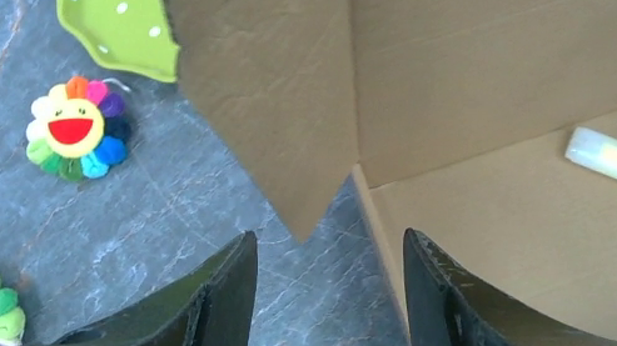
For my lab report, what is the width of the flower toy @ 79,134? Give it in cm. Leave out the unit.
6.3

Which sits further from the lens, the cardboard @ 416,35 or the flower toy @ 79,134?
flower toy

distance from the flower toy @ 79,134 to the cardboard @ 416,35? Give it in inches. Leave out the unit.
9.6

